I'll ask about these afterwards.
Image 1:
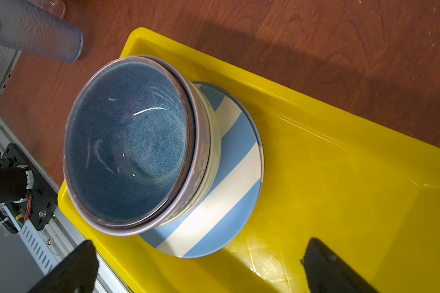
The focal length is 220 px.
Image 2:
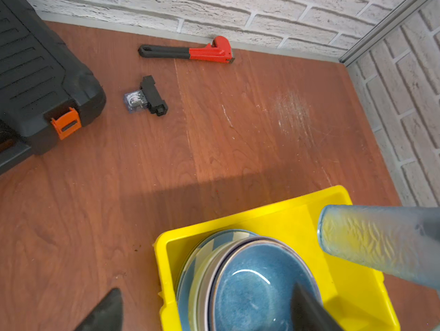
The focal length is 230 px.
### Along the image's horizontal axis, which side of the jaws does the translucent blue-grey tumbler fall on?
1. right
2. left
1. right

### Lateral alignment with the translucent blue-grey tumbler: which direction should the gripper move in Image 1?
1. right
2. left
2. left

